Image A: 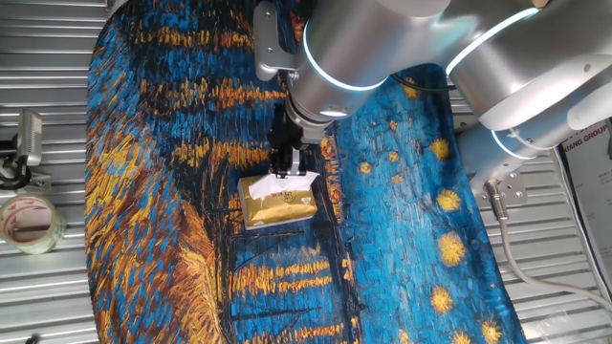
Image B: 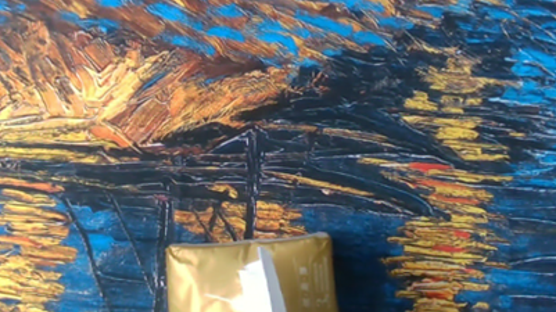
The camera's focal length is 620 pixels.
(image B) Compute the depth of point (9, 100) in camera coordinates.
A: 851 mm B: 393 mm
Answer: B
